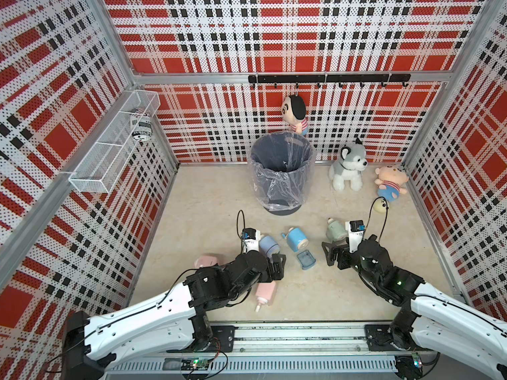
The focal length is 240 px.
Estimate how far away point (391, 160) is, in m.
1.267
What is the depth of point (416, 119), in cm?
108.6
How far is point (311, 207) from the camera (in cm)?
107.4
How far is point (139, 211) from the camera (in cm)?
97.8
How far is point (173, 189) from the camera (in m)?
1.150
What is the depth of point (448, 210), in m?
0.974
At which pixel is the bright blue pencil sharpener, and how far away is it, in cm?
(297, 238), 90.1 cm
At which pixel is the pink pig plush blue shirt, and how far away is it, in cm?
(391, 180), 108.0 cm
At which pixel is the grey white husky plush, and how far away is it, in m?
(349, 167), 1.026 m
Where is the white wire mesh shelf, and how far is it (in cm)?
(125, 131), 81.6 cm
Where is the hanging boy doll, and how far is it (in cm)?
(297, 121), 94.8 cm
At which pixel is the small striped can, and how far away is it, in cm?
(141, 129), 77.9 cm
